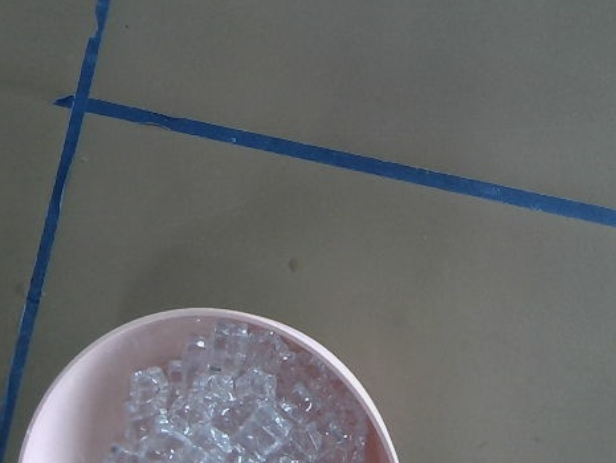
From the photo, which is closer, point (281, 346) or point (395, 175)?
point (281, 346)

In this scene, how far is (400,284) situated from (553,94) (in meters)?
0.149

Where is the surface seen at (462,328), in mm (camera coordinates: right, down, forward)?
(95, 60, 374)

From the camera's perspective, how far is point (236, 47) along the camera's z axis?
0.405 metres

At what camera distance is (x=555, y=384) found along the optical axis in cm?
36.2

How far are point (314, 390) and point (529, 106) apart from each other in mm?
212

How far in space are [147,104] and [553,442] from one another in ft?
1.102

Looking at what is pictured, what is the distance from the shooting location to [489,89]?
14.53 inches

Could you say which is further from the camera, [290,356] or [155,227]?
[155,227]

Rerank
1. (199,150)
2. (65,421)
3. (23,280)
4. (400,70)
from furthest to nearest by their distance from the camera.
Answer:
(23,280), (199,150), (400,70), (65,421)

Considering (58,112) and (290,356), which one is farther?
(58,112)

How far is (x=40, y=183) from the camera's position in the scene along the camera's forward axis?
436mm

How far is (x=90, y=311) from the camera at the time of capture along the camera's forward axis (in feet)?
1.405

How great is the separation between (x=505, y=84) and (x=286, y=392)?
226 millimetres

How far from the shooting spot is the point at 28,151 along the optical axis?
43.8 cm

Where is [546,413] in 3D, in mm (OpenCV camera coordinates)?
(143, 109, 363)

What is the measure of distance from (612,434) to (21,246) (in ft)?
1.317

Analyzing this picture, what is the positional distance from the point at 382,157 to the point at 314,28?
9.5 cm

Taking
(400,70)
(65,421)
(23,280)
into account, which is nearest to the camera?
(65,421)

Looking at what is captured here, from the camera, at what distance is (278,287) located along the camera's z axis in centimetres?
40.0

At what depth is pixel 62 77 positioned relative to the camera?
0.432 meters

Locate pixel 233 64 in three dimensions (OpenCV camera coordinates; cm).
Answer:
(-4.9, -11.0, 40.5)

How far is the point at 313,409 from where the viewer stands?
354 millimetres
